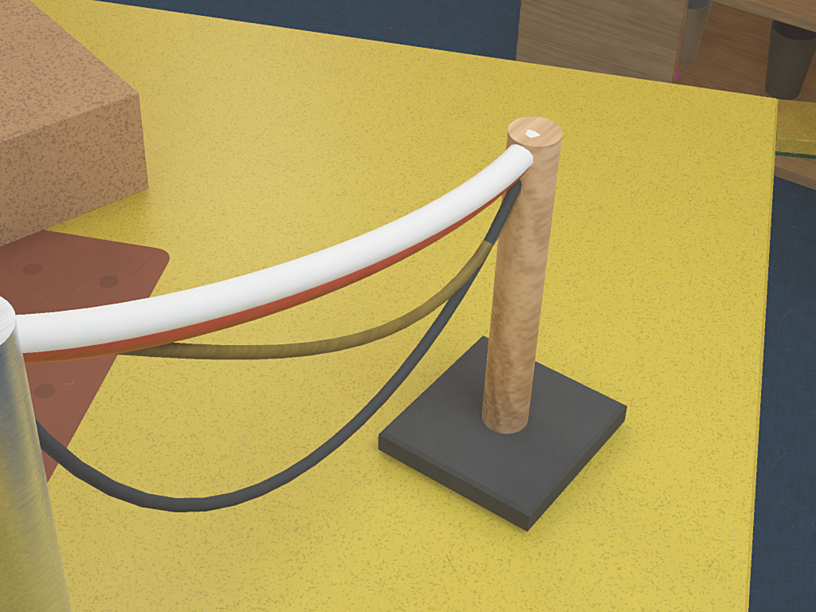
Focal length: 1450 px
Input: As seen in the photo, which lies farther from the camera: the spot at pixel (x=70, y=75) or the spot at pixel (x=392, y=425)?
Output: the spot at pixel (x=70, y=75)
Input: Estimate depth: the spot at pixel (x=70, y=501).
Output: 28.0 inches
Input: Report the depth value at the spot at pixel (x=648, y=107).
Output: 39.5 inches
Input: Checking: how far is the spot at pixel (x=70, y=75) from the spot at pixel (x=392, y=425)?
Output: 12.3 inches
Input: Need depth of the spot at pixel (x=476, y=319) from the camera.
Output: 32.5 inches
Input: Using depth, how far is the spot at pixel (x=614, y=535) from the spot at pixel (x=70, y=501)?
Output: 10.5 inches
